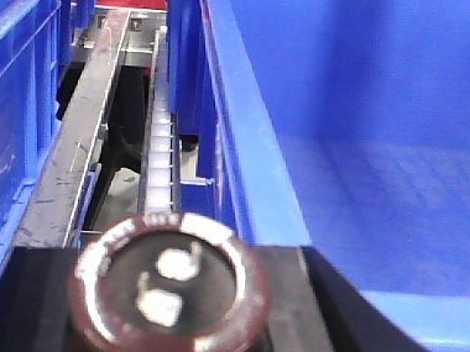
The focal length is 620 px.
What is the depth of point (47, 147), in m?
0.566
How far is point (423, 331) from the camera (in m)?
0.148
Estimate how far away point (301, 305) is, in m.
0.094
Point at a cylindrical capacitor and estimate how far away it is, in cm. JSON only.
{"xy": [168, 299], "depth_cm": 8.7}
